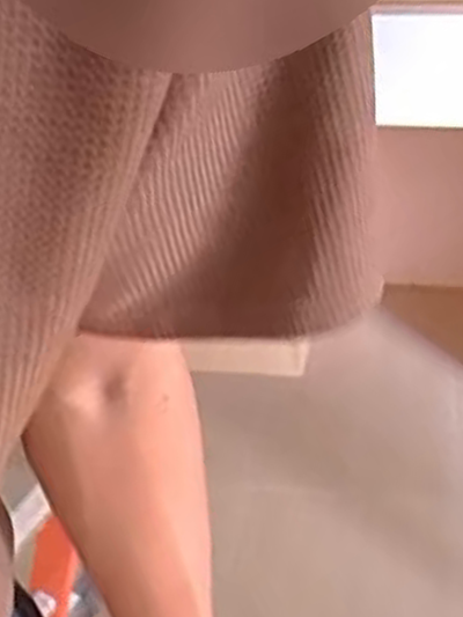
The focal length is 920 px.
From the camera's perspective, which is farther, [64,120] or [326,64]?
[326,64]

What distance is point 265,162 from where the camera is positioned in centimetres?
27.5

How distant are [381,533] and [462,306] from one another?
1.967 ft

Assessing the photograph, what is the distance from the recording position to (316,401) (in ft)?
6.21

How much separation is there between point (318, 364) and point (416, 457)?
319mm

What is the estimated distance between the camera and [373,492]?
5.576ft

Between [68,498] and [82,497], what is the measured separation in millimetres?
14

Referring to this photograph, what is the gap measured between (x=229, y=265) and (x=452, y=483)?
4.774 feet

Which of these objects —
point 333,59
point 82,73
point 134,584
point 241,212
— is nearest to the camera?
point 82,73

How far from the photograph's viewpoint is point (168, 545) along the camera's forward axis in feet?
1.41

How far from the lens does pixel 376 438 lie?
5.881 ft

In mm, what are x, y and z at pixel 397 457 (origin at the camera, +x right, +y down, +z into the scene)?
(316, 282, 1742)

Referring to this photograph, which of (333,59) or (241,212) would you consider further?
(241,212)

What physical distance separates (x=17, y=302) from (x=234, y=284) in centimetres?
9.5

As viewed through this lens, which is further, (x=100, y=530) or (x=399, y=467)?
(x=399, y=467)

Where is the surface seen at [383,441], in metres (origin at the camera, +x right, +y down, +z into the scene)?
(0.296, 0.257, 1.779)

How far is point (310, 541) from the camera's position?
5.498ft

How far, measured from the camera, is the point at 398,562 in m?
1.55

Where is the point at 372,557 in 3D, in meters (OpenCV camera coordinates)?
(0.243, 0.425, 1.590)

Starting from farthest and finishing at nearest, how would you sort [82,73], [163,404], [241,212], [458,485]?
[458,485]
[163,404]
[241,212]
[82,73]

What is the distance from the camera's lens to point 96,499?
1.334ft

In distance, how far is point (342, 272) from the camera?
292 millimetres
